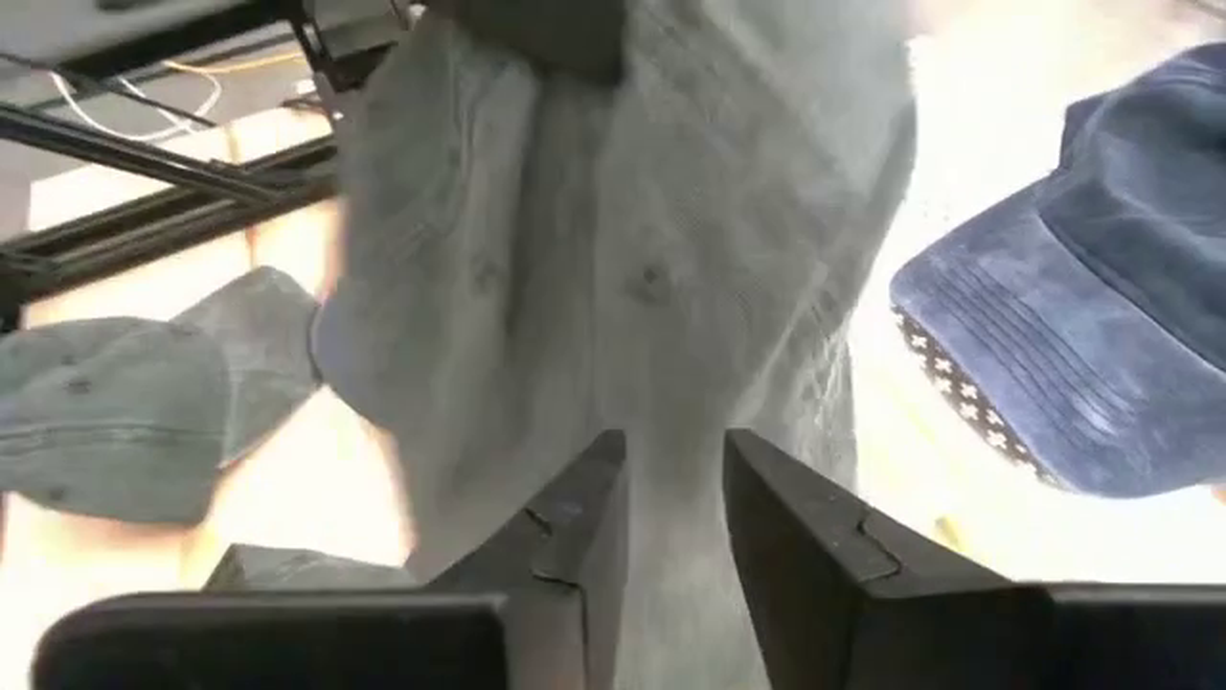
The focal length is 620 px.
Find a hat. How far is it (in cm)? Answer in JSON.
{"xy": [142, 401], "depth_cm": 38.8}
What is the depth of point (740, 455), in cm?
9.2
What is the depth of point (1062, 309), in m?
0.253
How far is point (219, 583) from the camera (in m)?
0.332
